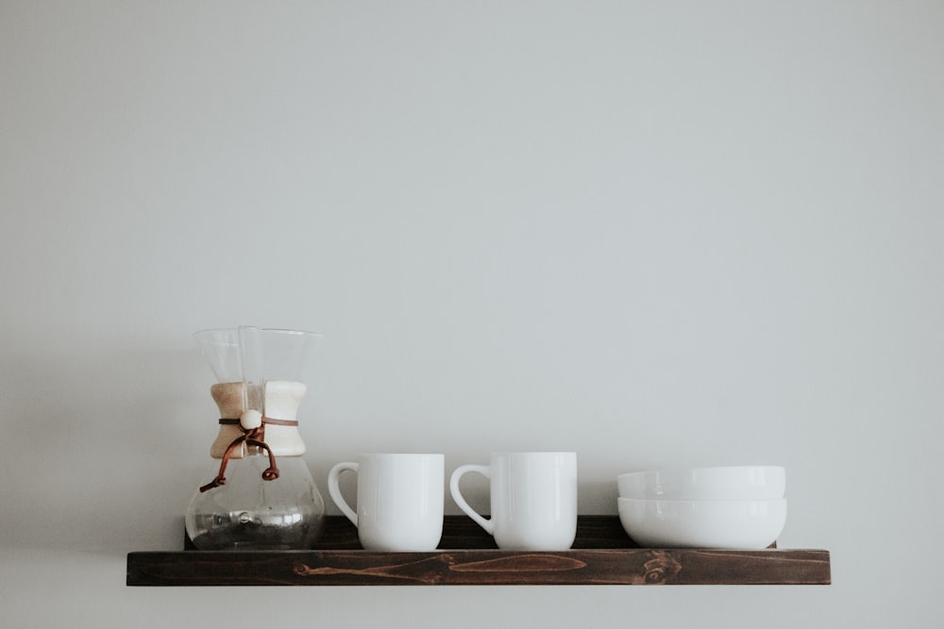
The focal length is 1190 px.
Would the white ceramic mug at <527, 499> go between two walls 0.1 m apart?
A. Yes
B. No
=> B
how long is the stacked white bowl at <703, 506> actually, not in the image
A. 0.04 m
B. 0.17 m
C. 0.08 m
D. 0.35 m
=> B
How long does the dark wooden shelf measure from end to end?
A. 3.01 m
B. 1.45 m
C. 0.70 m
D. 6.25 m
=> C
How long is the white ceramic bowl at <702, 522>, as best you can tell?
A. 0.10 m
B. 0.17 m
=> B
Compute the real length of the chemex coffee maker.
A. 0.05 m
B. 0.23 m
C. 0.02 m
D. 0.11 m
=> B
